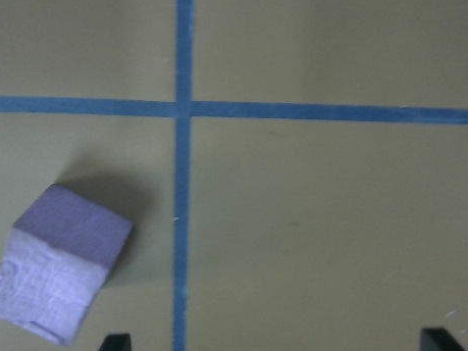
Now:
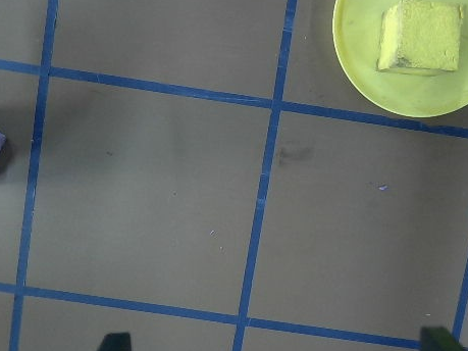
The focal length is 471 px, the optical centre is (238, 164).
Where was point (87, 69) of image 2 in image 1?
[253, 99]
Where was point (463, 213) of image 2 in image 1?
out of view
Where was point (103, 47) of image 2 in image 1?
[279, 58]
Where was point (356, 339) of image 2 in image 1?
out of view
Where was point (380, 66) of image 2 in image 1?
out of view
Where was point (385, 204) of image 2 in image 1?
out of view
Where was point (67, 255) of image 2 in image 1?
out of view
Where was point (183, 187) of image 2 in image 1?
[413, 257]
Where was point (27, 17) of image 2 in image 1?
[141, 22]
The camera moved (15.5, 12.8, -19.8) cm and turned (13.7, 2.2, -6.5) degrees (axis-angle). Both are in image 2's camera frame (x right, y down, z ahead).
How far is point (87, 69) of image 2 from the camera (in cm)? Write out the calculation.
In image 1: (253, 99)
Lens distortion: small
Without the rotation = (253, 99) rotated by (-13.7, -2.2, 6.5) degrees = (236, 213)
Disparity in x = 236 - 87 = 149 px
Pixels from centre = 236 - 238 = -2 px
Depth = (focal length * move right - pixels from centre * move ahead) / disparity = (471 * 15.5 - (-2) * (-19.8)) / 149 = (7300.5 - 39.6) / 149 = 7260.9 / 149 = 48.7 cm
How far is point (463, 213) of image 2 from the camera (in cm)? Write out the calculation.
In image 1: out of view, so can't triangulate
Depth ~ 50.7 cm
